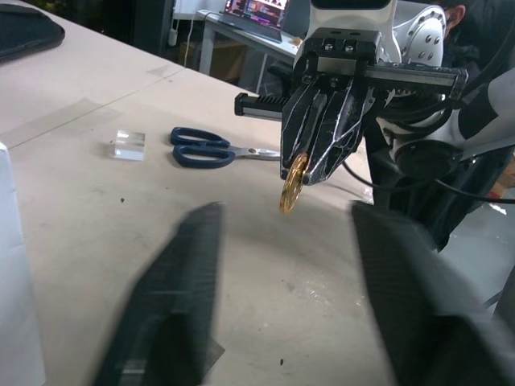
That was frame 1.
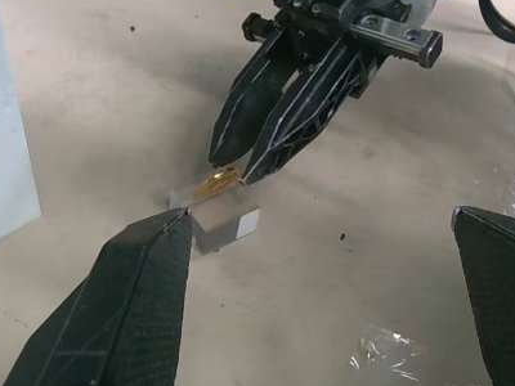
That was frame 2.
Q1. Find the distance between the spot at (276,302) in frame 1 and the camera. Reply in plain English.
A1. Close to 25.2 centimeters.

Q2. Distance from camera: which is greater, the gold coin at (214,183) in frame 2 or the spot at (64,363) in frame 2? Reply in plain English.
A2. I'd go with the gold coin at (214,183) in frame 2.

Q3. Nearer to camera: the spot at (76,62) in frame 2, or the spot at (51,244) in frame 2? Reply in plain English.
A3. The spot at (51,244) in frame 2 is closer to the camera.

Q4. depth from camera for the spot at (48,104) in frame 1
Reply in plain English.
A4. I'd estimate 38.3 centimeters.

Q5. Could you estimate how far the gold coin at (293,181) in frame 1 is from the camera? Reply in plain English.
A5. About 11.2 centimeters from the camera.

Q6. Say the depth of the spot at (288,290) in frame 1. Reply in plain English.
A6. 26.5 centimeters from the camera.

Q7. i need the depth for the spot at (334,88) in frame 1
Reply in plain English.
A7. 16.0 centimeters.

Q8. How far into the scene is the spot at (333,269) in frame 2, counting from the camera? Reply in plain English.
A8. Looks like 23.4 centimeters.

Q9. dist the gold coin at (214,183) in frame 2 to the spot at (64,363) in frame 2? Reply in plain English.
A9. I get 16.9 centimeters.

